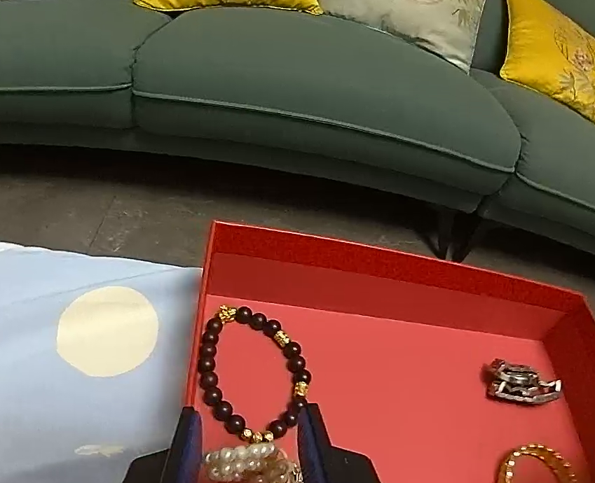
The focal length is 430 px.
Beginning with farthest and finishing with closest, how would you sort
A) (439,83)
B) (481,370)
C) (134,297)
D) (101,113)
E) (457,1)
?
(457,1) → (439,83) → (101,113) → (481,370) → (134,297)

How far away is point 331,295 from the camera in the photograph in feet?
0.750

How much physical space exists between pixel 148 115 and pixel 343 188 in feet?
1.856

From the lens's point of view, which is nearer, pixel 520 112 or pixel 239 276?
pixel 239 276

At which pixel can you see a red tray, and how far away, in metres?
(589,325), 0.228 metres

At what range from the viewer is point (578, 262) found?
1.194 metres

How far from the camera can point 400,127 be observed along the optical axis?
69.8 centimetres

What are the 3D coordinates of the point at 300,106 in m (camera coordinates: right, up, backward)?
(0.008, 0.216, -0.670)

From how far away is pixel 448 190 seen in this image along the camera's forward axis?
818mm

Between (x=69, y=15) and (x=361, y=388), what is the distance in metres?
0.848

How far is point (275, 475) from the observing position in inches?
5.49

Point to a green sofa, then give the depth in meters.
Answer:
(247,73), 0.655 meters

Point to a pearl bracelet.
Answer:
(250, 466)

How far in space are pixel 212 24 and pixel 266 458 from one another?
79.3cm

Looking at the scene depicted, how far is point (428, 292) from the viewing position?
0.762 ft

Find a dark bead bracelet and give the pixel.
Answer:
(209, 361)

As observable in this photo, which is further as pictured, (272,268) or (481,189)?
(481,189)

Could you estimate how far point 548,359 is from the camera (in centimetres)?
25.5

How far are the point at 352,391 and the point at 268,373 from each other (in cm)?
4.2

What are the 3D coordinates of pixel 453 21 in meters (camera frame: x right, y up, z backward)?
(0.396, 0.560, -0.939)

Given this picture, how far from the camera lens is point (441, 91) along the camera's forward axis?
0.745 metres
